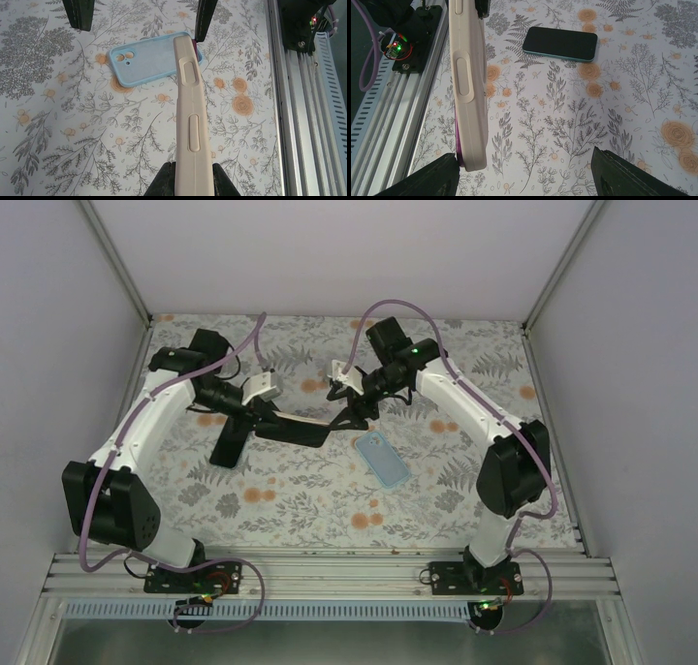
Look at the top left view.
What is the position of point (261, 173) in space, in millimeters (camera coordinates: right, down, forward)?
(134, 115, 330)

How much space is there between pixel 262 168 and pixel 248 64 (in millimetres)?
194

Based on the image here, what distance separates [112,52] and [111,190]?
211mm

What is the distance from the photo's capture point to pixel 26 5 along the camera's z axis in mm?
394

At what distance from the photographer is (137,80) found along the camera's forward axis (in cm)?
36.1

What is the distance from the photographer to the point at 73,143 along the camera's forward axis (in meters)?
0.308

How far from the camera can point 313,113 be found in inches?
15.26

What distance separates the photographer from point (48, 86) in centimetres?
33.7

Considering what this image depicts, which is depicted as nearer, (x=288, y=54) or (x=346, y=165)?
(x=346, y=165)

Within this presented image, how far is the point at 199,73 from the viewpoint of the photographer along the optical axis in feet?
0.360

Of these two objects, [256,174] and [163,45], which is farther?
[163,45]

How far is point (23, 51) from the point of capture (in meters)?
0.356

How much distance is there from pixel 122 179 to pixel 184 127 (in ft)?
0.802

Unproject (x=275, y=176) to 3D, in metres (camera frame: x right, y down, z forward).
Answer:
(0.157, 0.122, 0.330)

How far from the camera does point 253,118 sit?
368 mm

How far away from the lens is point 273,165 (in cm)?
33.8

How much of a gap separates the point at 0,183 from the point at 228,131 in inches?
12.07

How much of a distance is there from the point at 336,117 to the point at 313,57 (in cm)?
13.5

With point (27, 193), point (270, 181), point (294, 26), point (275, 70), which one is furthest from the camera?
point (294, 26)

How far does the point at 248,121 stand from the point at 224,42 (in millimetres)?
167

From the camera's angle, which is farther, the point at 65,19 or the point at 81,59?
the point at 65,19

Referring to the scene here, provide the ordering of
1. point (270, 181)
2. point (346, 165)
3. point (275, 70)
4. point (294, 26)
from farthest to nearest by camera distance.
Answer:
point (294, 26)
point (275, 70)
point (346, 165)
point (270, 181)

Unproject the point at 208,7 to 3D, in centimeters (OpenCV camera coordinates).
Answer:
(2.2, -5.5, 13.3)
